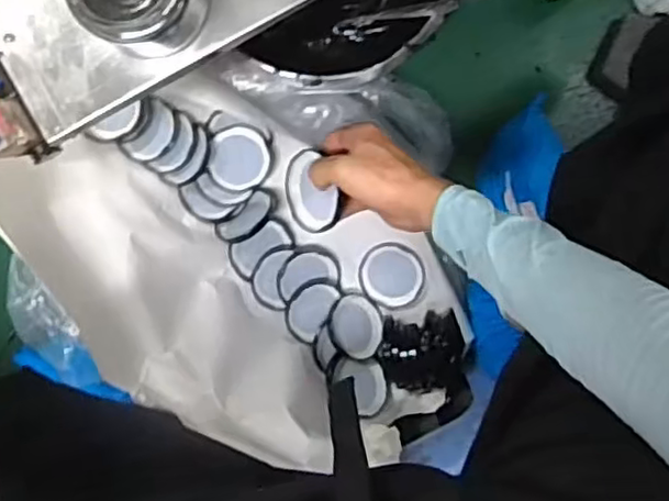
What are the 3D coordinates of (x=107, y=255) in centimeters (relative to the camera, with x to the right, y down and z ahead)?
(-20.7, 0.4, 64.1)

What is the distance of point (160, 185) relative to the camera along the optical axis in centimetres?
68.2

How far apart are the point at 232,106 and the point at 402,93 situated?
164mm

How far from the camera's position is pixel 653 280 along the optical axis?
385 mm

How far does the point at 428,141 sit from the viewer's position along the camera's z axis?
0.687m

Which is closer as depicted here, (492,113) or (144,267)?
(144,267)

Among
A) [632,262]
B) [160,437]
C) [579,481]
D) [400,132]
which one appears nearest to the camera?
[632,262]

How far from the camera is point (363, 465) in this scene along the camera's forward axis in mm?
491

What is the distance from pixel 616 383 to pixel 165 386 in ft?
1.260

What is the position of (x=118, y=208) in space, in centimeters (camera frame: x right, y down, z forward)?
(-20.5, -4.0, 66.3)

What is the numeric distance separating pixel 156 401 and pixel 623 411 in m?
0.388

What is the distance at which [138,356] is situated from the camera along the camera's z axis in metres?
0.628

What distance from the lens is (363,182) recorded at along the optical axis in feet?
1.653

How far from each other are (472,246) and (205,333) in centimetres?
30.2

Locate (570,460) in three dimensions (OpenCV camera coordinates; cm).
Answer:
(14.4, 12.8, 45.2)

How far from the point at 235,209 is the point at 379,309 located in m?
0.177

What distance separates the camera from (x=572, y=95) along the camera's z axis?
0.727 meters

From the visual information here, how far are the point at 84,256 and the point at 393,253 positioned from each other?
0.297 metres

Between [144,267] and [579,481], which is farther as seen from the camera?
[144,267]

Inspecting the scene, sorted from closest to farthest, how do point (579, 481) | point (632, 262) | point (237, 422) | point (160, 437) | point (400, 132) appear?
point (632, 262), point (579, 481), point (160, 437), point (237, 422), point (400, 132)

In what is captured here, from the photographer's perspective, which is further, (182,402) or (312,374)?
(312,374)

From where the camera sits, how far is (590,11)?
70.8 cm

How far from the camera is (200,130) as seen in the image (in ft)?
2.220
